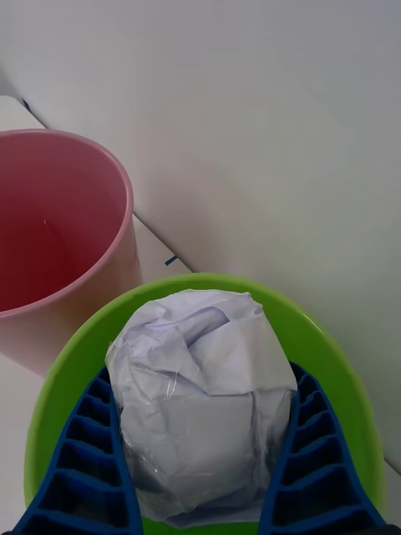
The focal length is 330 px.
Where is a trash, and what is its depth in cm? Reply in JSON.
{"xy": [205, 404], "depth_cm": 9.4}
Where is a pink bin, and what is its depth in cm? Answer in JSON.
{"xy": [67, 235], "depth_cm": 35.4}
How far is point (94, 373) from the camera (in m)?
0.19
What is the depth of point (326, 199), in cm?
22.4
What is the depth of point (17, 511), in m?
0.31
